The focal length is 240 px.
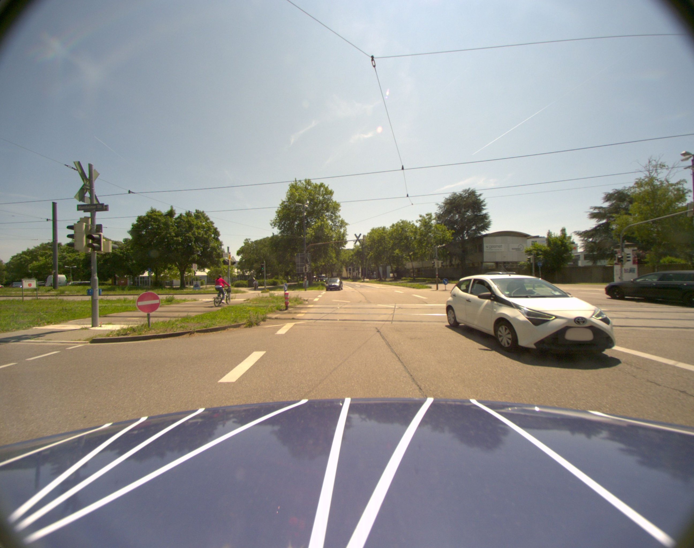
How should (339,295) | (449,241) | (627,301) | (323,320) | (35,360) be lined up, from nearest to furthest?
(35,360) → (323,320) → (627,301) → (339,295) → (449,241)

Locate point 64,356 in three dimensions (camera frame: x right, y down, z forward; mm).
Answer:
(-6302, 1773, 5417)

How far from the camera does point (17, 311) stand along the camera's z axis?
14.0 meters

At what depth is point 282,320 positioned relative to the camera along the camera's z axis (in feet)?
29.9

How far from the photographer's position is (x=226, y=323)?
8.44 meters

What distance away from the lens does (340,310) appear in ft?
38.0

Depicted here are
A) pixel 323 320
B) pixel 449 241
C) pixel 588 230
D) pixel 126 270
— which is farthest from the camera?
pixel 588 230

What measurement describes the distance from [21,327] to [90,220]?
4.46 meters

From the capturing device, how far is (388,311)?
1120 centimetres

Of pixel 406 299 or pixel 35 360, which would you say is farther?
pixel 406 299

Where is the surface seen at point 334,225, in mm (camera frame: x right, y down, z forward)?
(-2404, -9026, 43347)

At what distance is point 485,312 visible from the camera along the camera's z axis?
5390 millimetres

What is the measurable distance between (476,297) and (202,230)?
1698 inches

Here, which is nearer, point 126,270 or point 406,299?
point 406,299

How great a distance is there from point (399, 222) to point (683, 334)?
51.9m

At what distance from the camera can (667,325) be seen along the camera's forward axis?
23.6 ft

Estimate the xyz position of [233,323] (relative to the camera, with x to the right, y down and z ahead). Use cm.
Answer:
(-363, 148, 770)

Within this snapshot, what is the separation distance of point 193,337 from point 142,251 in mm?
39314

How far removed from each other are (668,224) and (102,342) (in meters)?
44.3

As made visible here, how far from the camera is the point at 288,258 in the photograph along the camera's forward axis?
4649 centimetres

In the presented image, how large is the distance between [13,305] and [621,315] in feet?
114

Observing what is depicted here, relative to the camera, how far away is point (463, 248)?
49256 millimetres

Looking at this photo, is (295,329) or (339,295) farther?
(339,295)
